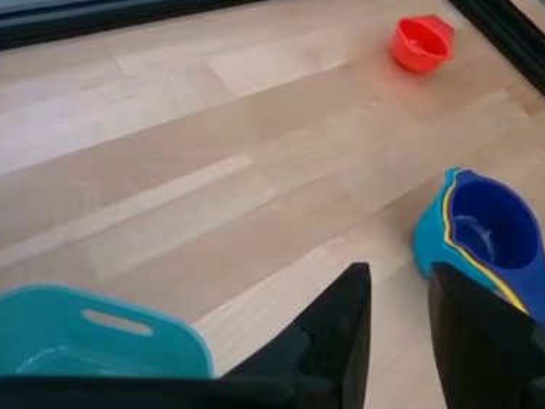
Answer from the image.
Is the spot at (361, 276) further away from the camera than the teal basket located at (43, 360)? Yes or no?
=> no
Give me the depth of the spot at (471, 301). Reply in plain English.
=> Estimated at 7.8 centimeters.
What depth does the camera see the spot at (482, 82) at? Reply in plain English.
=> Depth: 49.4 centimeters.
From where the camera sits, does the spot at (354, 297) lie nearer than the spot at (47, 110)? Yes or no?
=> yes
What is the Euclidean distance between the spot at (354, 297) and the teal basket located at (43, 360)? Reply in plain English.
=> 23.1 centimeters or so.
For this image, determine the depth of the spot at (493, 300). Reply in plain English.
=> I'd estimate 7.8 centimeters.
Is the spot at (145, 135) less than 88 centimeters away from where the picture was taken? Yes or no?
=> yes
